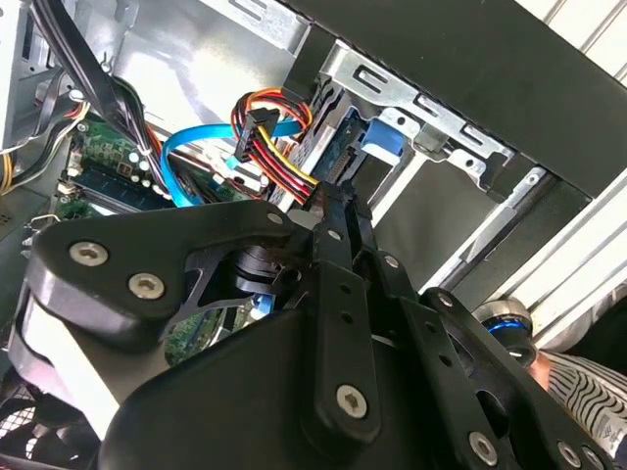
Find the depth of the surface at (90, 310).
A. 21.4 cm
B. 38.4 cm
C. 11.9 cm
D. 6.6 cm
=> D. 6.6 cm
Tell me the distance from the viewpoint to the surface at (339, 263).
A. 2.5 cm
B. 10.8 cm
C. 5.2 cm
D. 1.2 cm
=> B. 10.8 cm
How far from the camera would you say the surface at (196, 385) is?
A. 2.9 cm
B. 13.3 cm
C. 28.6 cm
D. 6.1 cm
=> D. 6.1 cm
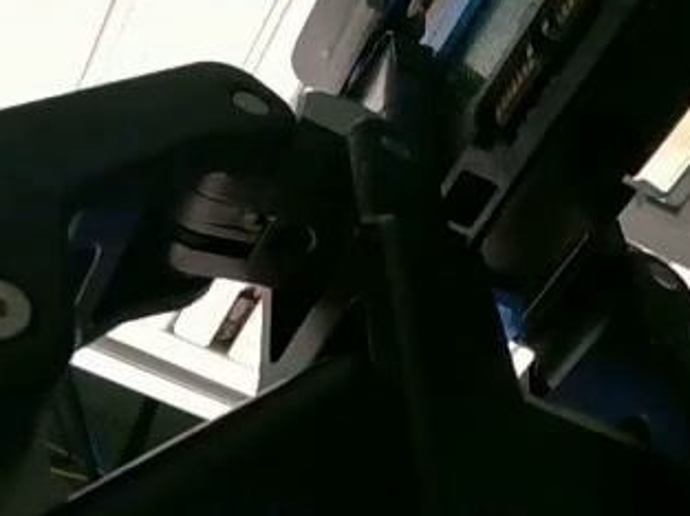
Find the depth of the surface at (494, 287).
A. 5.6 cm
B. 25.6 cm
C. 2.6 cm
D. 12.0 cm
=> D. 12.0 cm
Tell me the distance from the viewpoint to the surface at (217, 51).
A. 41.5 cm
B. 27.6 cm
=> B. 27.6 cm
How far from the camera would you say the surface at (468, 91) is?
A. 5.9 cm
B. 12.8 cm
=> B. 12.8 cm
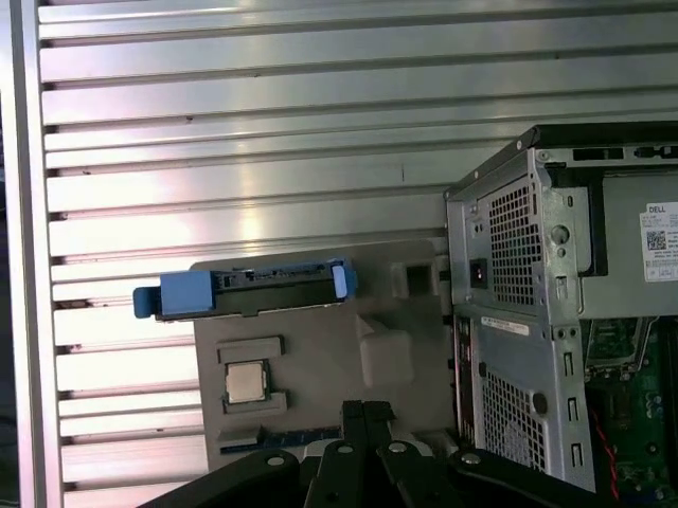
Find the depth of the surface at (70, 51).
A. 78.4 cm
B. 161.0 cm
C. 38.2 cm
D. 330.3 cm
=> C. 38.2 cm
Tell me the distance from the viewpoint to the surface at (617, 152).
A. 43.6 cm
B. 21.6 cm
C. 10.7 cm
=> B. 21.6 cm
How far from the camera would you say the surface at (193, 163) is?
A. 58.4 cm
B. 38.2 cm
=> B. 38.2 cm
